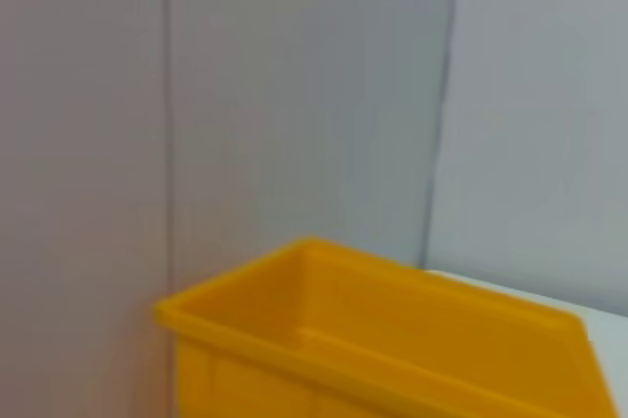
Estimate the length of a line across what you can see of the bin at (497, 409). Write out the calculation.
Physical span ≈ 22.8 cm
Opposite edges: (179, 394), (601, 379)
Span in the image = √((601 − 179)² + (394 − 379)²) = 422 px
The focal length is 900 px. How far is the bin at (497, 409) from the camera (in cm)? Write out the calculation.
Distance from the camera = focal length × physical span ÷ span in the image = 900 × 22.8 ÷ 422 = 48.6 cm
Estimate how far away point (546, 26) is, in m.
0.770
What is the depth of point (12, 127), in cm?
37.4
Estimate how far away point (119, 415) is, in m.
0.487
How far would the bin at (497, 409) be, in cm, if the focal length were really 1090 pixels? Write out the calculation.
Distance from the camera = focal length × physical span ÷ span in the image = 1090 × 22.8 ÷ 422 = 58.9 cm
